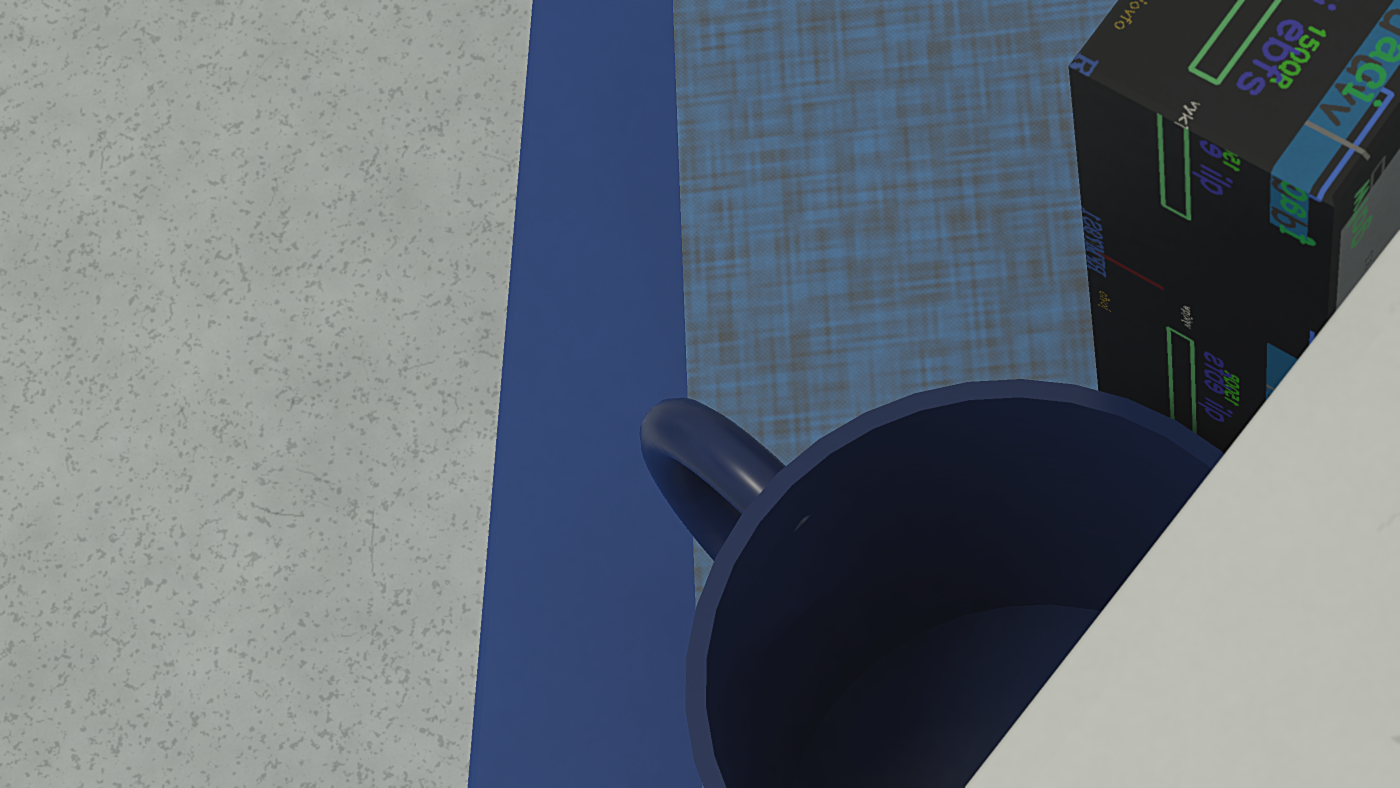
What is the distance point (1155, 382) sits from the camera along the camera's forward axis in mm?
453

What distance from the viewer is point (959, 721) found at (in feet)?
1.721

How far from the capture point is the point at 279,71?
4.881ft

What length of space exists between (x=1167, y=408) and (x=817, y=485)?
53mm

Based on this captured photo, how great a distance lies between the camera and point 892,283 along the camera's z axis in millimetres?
567

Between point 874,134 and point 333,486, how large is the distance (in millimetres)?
835

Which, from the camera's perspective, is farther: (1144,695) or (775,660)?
(775,660)

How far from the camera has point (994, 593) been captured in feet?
1.726

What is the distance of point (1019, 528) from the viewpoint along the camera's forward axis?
501 mm

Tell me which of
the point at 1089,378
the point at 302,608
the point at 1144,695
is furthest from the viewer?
the point at 302,608

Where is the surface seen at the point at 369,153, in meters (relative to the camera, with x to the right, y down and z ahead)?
(-0.156, -0.114, 1.460)

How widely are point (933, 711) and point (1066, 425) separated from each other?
82 mm

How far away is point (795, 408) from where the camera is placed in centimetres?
55.9

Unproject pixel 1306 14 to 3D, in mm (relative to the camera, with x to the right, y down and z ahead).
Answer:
(75, -47, 382)

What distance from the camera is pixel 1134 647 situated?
0.246 meters

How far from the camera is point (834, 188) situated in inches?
22.73

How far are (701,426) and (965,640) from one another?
8.1 centimetres

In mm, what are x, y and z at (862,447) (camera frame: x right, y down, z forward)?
(24, 8, 461)

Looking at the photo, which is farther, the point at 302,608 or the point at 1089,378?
the point at 302,608

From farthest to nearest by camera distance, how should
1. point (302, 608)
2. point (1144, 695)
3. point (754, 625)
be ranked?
1. point (302, 608)
2. point (754, 625)
3. point (1144, 695)

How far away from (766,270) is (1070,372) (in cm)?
6.0

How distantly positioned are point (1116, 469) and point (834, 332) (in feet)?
0.340
